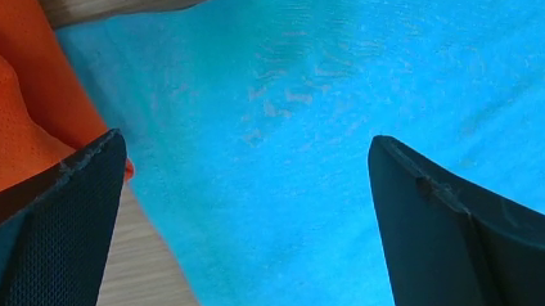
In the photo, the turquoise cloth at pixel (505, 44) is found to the right of the gripper.
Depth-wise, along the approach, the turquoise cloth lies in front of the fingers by 4 cm.
